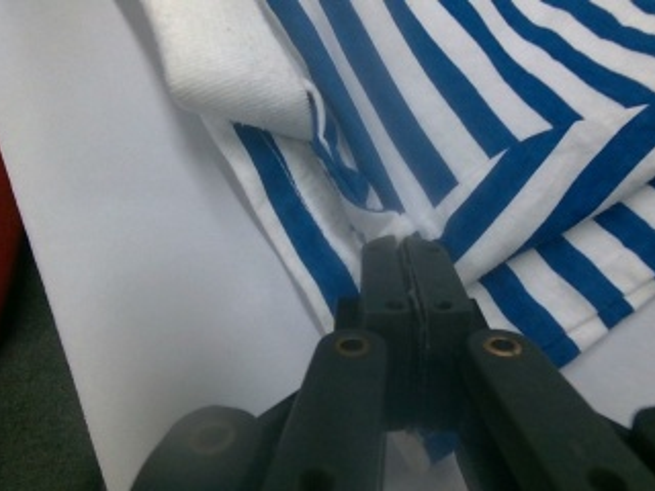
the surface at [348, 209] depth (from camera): 10.5 cm
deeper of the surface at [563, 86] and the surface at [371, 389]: the surface at [563, 86]
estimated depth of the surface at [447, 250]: 9.2 cm
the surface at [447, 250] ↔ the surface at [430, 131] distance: 3.6 cm
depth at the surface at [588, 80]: 10.8 cm
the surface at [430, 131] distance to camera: 11.2 cm
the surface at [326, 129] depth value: 11.6 cm
